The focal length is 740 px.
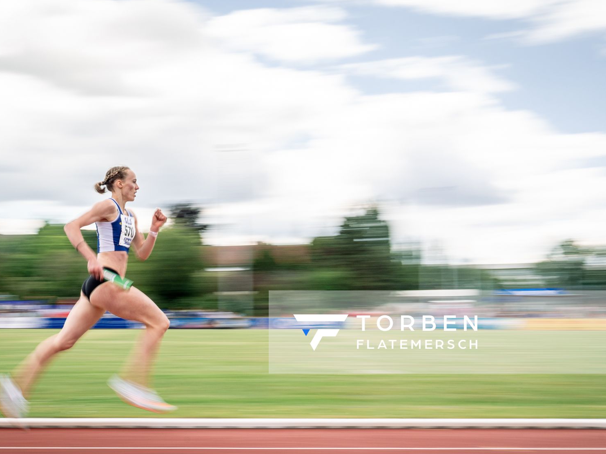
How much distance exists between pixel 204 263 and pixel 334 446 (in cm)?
4953

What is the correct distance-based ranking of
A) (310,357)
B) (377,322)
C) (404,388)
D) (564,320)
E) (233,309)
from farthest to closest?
(233,309) → (564,320) → (377,322) → (310,357) → (404,388)

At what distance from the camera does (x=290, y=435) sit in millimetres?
4989

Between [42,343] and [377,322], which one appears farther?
[377,322]

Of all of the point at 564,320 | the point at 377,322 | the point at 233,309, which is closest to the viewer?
the point at 377,322

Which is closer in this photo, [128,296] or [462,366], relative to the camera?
[128,296]

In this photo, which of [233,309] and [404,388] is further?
[233,309]

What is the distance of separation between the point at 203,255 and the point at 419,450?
50177 mm

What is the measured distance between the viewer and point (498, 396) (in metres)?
7.62

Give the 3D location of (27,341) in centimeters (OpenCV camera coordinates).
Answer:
(-738, 306, 1951)

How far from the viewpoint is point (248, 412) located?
6.30 metres

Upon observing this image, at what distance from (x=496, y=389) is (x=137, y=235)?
14.9 ft

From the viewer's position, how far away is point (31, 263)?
5607 centimetres

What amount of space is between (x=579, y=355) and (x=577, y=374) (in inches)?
188

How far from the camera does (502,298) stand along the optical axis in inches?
1245

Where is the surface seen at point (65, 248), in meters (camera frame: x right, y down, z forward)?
(-17.69, 1.62, 54.49)

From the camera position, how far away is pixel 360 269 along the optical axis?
5639 cm

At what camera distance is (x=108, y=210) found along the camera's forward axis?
207 inches

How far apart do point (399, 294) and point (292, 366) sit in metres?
30.4

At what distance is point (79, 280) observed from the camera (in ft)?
168

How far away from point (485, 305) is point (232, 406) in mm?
27209

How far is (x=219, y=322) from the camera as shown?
3851 centimetres

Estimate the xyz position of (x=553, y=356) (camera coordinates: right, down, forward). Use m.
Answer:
(5.05, 2.62, 15.19)
